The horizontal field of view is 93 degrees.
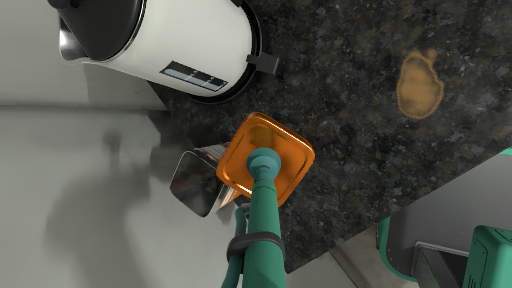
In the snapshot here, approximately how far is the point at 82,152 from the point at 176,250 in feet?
1.09

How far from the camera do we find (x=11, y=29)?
1.398 feet

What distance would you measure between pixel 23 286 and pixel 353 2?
0.64m

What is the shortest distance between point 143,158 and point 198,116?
14.58 inches

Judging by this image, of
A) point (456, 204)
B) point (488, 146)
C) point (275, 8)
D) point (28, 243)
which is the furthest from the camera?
point (456, 204)

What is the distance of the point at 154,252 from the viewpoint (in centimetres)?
56.0

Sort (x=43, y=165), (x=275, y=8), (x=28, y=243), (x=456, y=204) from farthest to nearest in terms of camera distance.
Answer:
(x=456, y=204) → (x=43, y=165) → (x=28, y=243) → (x=275, y=8)

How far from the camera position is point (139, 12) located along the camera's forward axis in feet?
0.68

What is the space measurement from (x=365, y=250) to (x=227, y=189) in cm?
118.0

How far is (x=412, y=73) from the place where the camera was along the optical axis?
313 mm

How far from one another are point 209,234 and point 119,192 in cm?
27.5

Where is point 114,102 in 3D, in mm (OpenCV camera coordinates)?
(-435, -127, 747)

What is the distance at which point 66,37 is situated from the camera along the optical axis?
255 mm

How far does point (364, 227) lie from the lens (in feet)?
1.17

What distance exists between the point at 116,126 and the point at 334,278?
3.501 feet

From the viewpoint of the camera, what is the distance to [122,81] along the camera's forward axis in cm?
69.6

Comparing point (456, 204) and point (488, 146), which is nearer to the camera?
point (488, 146)

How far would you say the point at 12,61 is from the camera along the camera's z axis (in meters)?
0.47

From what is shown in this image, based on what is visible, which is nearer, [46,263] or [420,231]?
[46,263]

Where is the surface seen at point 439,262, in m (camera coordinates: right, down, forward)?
(0.597, 0.386, 0.791)

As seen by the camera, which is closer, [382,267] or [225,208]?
[225,208]

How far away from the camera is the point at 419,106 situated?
0.31 meters

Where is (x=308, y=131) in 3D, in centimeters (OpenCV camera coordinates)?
(8.0, -1.9, 37.2)
